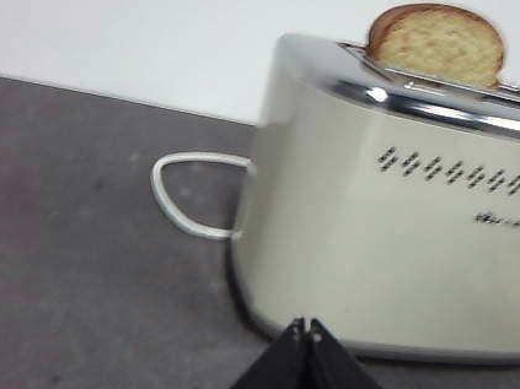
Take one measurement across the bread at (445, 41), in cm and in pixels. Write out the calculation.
Real span ≈ 9.6 cm
Endpoints: (373, 25), (503, 55)
Apparent span = √((503 - 373)² + (55 - 25)²) = 133 px
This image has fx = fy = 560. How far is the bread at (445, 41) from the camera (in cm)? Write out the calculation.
Depth = focal length × real span / apparent span = 560 × 9.6 / 133 = 40.4 cm
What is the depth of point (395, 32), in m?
0.368
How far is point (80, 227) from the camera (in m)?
0.430
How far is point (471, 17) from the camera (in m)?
0.378
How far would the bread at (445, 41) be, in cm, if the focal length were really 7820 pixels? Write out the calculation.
Depth = focal length × real span / apparent span = 7820 × 9.6 / 133 = 564.5 cm
